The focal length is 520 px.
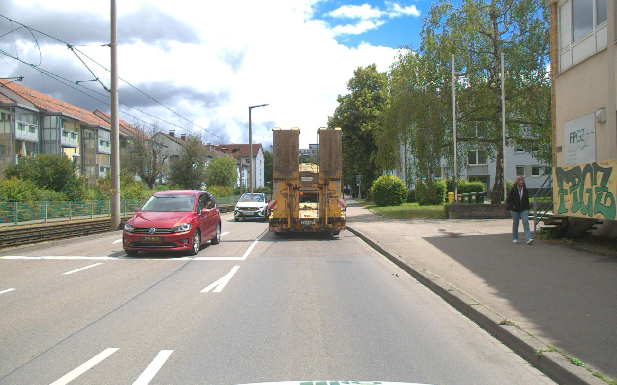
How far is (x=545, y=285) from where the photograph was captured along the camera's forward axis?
25.9 feet

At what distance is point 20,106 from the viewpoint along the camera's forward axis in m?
44.6

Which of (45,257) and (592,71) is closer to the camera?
(45,257)

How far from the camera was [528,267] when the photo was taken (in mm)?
9690

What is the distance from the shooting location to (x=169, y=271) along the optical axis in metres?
10.6

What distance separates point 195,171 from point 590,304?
192 ft

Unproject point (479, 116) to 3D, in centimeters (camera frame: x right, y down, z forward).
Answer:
(971, -406, 3042)

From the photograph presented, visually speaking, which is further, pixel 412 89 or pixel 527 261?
pixel 412 89

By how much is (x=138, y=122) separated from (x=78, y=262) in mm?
44366

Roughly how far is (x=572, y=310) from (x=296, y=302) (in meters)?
3.60

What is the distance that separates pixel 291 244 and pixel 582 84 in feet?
32.0

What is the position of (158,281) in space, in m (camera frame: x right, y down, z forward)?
(-2.78, 1.58, 9.30)

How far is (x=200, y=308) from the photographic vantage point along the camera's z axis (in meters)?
7.09

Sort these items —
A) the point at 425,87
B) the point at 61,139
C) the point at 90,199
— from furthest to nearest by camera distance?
the point at 61,139 > the point at 90,199 > the point at 425,87

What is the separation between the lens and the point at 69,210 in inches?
1181

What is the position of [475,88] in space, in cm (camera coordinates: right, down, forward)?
(980, -583, 3143)

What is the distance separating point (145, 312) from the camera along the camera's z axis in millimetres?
6834

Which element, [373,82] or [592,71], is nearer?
[592,71]

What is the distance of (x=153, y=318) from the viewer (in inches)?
253

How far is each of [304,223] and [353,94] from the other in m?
49.1

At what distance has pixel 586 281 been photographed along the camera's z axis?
8022 millimetres

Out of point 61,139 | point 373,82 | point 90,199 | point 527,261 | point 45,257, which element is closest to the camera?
point 527,261

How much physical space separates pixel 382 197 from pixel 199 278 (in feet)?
120
